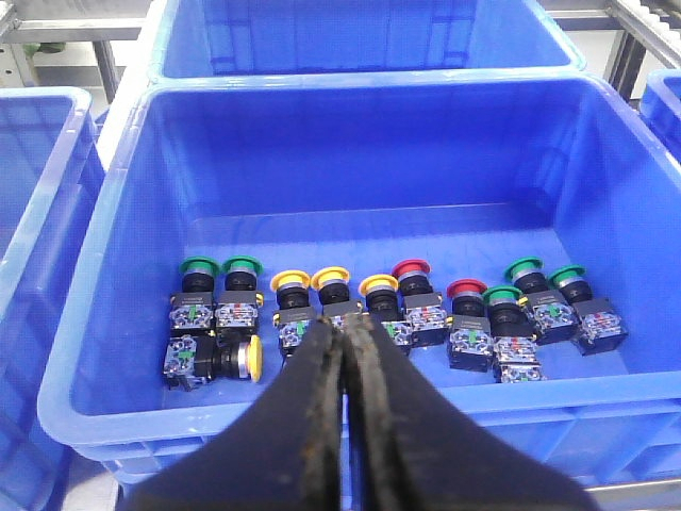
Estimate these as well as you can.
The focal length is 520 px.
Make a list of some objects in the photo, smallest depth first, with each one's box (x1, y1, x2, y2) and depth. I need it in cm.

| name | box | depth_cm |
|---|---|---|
| blue plastic bin | [0, 88, 103, 510] | 38.4 |
| black part with yellow cap | [213, 335, 263, 382] | 42.2 |
| black part with yellow cap | [270, 269, 317, 361] | 45.4 |
| black part with green cap | [483, 285, 533, 337] | 45.8 |
| black part with yellow cap | [359, 274, 403, 322] | 47.7 |
| black part with green cap | [180, 256, 220, 293] | 47.9 |
| black part with yellow cap | [311, 266, 362, 329] | 48.2 |
| black part with green cap | [222, 256, 263, 291] | 48.2 |
| black part with green cap | [549, 265, 594, 304] | 48.7 |
| black part with green cap | [504, 257, 549, 294] | 49.4 |
| blue plastic bin | [38, 71, 681, 484] | 56.4 |
| blue plastic bin | [150, 0, 585, 84] | 67.3 |

